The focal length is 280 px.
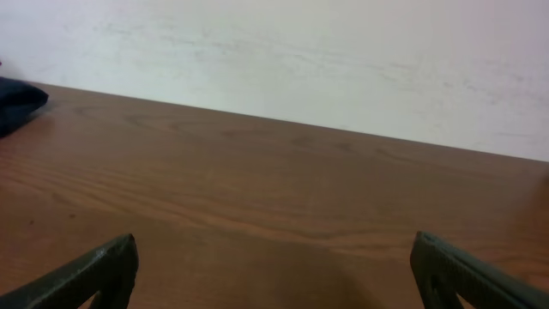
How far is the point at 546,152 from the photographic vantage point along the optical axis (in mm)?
570

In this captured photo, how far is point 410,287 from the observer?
0.934 feet

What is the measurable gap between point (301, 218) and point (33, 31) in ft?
2.306

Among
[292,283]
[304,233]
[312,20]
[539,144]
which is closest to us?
[292,283]

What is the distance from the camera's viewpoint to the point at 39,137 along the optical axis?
450mm

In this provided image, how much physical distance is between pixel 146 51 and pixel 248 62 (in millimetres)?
222

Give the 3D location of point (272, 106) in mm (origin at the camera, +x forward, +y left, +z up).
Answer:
(607, -1, 103)

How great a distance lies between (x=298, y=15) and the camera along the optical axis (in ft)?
1.683

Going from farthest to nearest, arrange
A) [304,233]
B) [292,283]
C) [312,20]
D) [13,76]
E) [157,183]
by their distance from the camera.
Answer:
1. [13,76]
2. [312,20]
3. [157,183]
4. [304,233]
5. [292,283]

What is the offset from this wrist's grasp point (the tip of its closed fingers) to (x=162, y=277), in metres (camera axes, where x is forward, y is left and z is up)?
(0.171, 0.105, -0.085)

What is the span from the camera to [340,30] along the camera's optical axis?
1.689 ft

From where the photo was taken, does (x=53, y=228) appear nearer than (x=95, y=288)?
No

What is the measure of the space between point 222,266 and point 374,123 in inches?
17.60

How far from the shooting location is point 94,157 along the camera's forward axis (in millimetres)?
421

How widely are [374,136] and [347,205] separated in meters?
0.263

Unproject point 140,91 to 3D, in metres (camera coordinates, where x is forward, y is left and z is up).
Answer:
(0.635, 0.302, 0.142)

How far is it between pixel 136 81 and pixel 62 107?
15.4cm

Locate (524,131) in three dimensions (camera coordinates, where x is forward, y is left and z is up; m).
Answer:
(0.558, -0.511, 0.044)

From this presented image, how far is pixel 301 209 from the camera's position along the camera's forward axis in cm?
37.3

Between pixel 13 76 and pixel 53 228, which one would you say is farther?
pixel 13 76

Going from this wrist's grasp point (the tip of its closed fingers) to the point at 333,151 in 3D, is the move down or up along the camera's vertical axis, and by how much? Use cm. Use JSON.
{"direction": "up", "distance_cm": 3.8}

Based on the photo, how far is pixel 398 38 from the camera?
507mm

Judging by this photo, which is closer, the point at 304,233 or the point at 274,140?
the point at 304,233

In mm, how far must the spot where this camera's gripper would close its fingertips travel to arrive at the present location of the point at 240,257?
216

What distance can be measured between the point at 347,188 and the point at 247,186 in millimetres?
152

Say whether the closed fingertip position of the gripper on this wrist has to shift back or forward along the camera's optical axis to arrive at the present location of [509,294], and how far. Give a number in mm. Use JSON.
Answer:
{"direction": "back", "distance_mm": 37}

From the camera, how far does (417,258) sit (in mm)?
93
